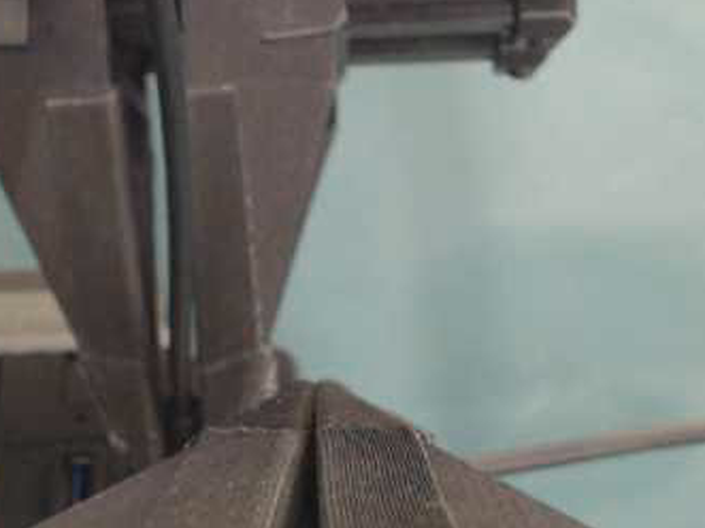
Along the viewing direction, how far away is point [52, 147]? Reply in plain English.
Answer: Approximately 19.7 cm.
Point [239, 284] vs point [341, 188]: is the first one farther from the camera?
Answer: no
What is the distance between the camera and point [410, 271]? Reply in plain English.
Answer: The depth is 37.1 cm.
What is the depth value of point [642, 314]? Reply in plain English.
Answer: 36.7 cm.
